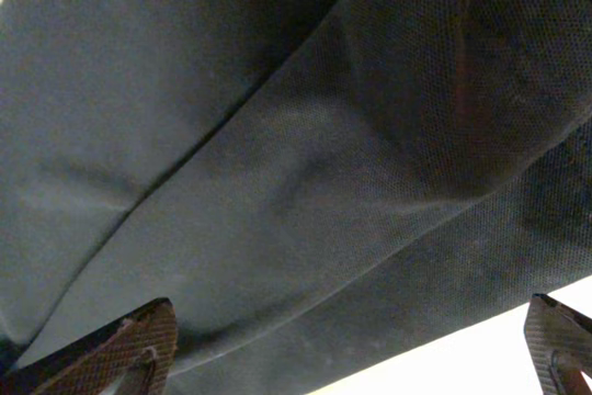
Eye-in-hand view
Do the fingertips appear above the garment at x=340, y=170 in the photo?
no
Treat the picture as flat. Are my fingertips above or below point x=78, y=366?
above
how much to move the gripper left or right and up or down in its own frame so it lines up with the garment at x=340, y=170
0.3cm left / 2.3cm up
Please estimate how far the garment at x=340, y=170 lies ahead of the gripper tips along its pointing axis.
about 5.7cm
